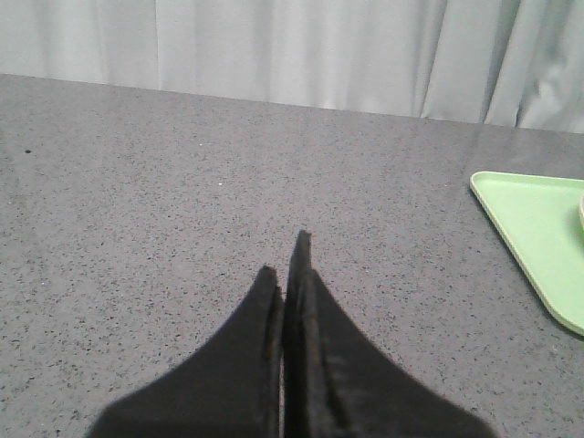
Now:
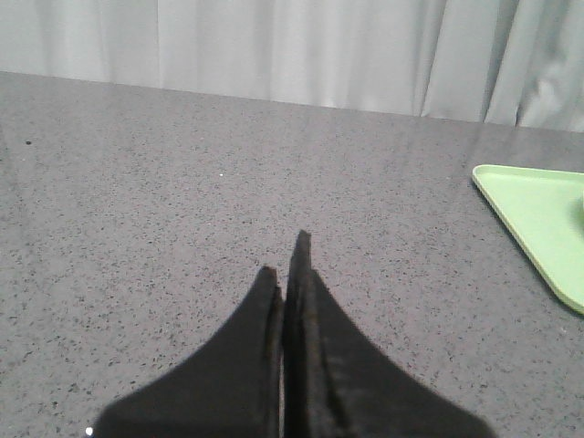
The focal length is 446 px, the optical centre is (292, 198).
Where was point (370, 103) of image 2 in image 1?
[369, 104]
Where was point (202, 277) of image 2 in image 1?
[200, 296]
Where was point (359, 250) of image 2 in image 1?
[356, 264]
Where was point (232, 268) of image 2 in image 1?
[230, 285]
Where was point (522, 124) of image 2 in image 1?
[522, 126]
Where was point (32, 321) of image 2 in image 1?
[34, 343]
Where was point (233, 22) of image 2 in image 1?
[231, 24]
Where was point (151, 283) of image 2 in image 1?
[151, 302]
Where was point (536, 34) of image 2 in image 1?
[537, 35]
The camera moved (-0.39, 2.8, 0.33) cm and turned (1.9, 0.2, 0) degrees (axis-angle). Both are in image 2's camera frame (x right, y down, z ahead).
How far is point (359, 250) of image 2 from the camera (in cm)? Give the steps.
Match in image 1: (356, 264)
Lens distortion: small
Corrected for the turn = (356, 264) rotated by (-1.9, -0.2, 0) degrees = (355, 279)
Parallax in y = 279 − 250 = 29 px
Pixels from centre = 279 − 198 = 81 px
Depth = (focal length × move down − pixels from centre × move ahead) / parallax = (446 × 2.8 − 81 × 0.33) / 29 = (1248.8 − 26.73) / 29 = 1222.07 / 29 = 42.1 cm
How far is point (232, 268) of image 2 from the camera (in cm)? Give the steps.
Match in image 1: (230, 285)
Lens distortion: small
Corrected for the turn = (230, 285) rotated by (-1.9, -0.2, 0) degrees = (228, 301)
Parallax in y = 301 − 268 = 33 px
Pixels from centre = 301 − 198 = 103 px
Depth = (focal length × move down − pixels from centre × move ahead) / parallax = (446 × 2.8 − 103 × 0.33) / 33 = (1248.8 − 33.99) / 33 = 1214.81 / 33 = 36.8 cm
